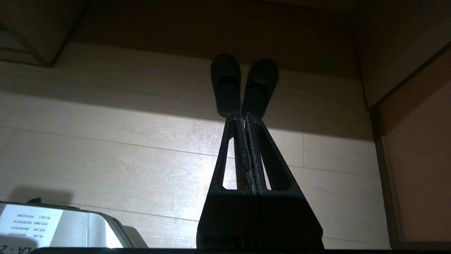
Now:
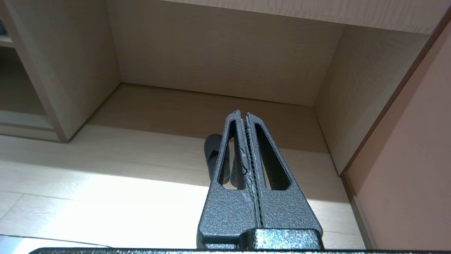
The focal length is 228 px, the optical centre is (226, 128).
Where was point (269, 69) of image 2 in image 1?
out of view
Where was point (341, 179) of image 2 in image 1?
[369, 113]
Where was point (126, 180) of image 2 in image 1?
[124, 112]
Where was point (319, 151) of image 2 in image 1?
[349, 76]
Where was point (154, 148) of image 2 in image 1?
[152, 73]
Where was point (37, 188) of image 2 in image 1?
[29, 122]
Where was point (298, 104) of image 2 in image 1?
[331, 11]
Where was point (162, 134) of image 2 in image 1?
[160, 54]
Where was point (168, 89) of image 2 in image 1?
out of view
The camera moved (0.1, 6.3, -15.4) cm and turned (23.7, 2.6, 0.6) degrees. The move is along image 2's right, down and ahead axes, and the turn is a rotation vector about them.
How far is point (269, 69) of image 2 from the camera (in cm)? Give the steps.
In image 1: out of view, so can't triangulate
Depth ≈ 122.0 cm
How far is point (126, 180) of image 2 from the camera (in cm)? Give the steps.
In image 1: (124, 112)
Lens distortion: small
With the camera's turn undone = (124, 112) rotated by (-23.7, -2.6, -0.6) degrees = (105, 212)
Shift in y = 212 - 180 = 32 px
Pixels from centre = 212 - 128 = 84 px
Depth = (focal length * move down - pixels from centre * move ahead) / shift = (228 * 6.3 - 84 * (-15.4)) / 32 = (1436.4 - (-1293.6)) / 32 = 2730 / 32 = 85.3 cm
